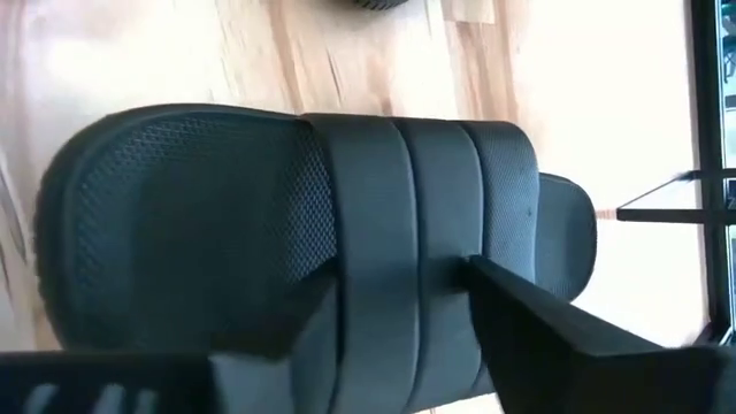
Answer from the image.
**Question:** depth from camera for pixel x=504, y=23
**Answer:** Approximately 8.6 inches

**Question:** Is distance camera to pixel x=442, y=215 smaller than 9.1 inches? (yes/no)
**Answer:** Yes

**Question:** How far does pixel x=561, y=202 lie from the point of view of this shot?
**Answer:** Approximately 6.0 inches

